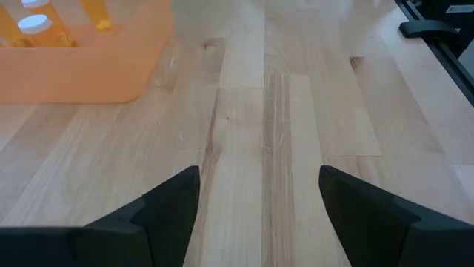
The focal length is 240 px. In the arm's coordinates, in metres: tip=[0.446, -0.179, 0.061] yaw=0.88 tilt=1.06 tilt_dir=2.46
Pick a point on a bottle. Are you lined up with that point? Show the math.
Bottle: at (101, 15)
Where the gripper would land if it went straight down: (257, 227)
Error right in the image: about -0.199 m
Error up in the image: about 0.280 m
Image right, in the arm's axes = (cos(yaw), sin(yaw)) = (cos(0.88), sin(0.88)) = (0.637, 0.771)
Image up, in the arm's axes = (-sin(yaw), cos(yaw)) = (-0.771, 0.637)
Move = error right * image right + error up * image up = -0.199 * (0.637, 0.771) + 0.280 * (-0.771, 0.637) = (-0.343, 0.025) m
Target = tip + move = (0.446, -0.179) + (-0.343, 0.025) = (0.103, -0.154) m
Distance to move = sqrt((-0.343)^2 + 0.025^2) = 0.344 m
Lined up (within 0.02 m)? 0.344 >= 0.02, so no
